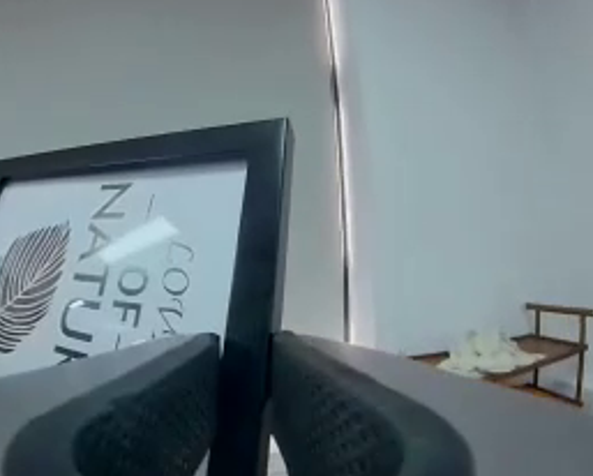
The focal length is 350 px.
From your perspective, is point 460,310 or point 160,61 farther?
point 460,310

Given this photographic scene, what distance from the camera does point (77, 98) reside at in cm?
128.3

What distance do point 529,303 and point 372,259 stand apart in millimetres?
920

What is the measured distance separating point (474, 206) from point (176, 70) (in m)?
1.504

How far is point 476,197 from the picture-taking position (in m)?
1.562

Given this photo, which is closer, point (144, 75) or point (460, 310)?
point (144, 75)

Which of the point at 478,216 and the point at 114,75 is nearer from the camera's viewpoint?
the point at 114,75

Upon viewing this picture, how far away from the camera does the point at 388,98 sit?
1.422 meters

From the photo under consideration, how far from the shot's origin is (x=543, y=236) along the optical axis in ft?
5.572

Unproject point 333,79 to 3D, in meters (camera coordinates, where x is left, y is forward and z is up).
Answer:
(-0.198, 1.592, 0.759)

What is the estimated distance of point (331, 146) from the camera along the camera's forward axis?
160.3 cm

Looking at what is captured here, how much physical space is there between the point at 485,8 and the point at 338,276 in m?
1.645

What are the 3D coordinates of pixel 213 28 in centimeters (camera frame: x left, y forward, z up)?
(37.8, 142.0, 98.2)

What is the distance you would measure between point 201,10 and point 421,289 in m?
1.630

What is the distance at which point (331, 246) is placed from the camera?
162.7cm

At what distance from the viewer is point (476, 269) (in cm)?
157.8

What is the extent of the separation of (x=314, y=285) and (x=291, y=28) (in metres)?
1.239

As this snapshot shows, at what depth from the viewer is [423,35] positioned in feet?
4.808

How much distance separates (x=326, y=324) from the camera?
1.643 metres

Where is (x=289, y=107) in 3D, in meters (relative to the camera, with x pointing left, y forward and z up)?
(0.022, 1.540, 0.598)

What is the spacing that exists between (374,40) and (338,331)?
133.1cm
